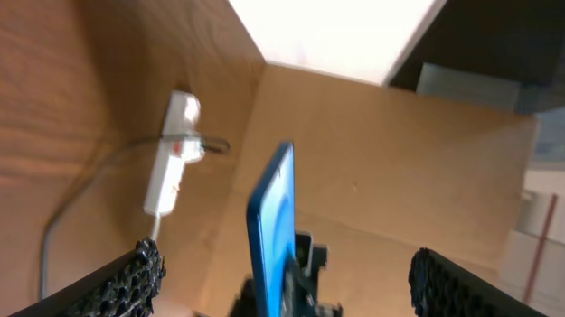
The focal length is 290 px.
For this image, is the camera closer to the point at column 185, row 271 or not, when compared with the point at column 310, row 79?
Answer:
Yes.
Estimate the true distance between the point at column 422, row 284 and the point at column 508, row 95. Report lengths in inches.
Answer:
35.8 inches.
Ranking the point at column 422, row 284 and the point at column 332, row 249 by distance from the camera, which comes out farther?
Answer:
The point at column 332, row 249.
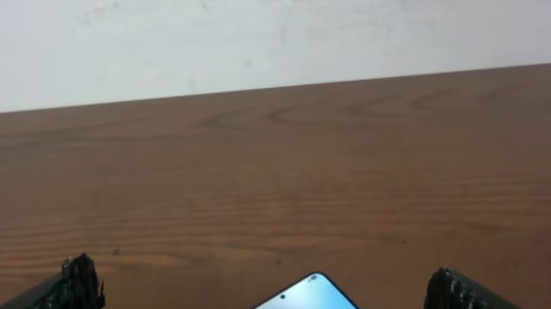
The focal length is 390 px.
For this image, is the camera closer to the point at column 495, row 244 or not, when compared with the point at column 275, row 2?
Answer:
Yes.
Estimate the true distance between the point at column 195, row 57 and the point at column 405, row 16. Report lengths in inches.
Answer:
12.7 inches.
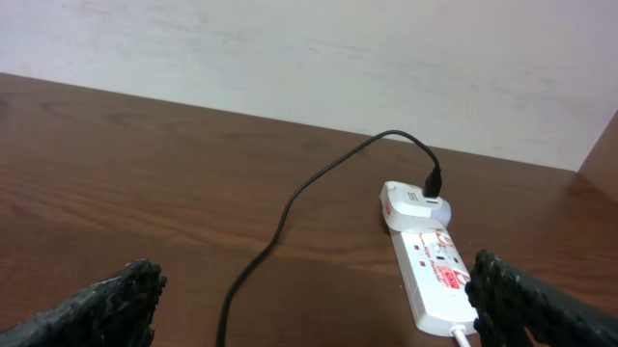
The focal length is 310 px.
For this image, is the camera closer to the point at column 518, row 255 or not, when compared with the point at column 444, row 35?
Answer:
Yes.
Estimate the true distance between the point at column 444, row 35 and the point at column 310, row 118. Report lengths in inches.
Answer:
10.8 inches.
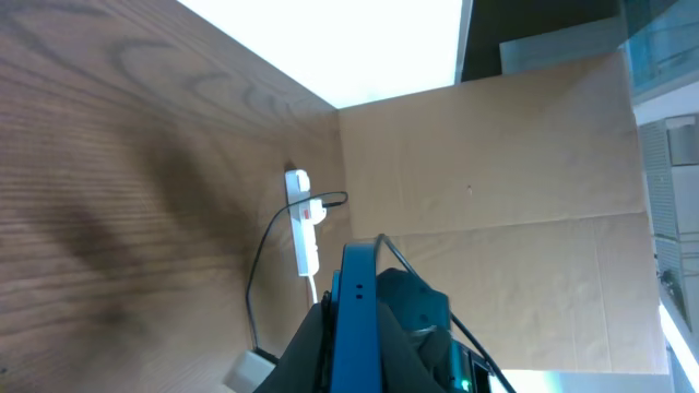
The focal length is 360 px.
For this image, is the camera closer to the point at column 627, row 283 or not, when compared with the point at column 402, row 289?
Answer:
No.
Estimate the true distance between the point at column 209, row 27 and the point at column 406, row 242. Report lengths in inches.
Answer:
29.4 inches.
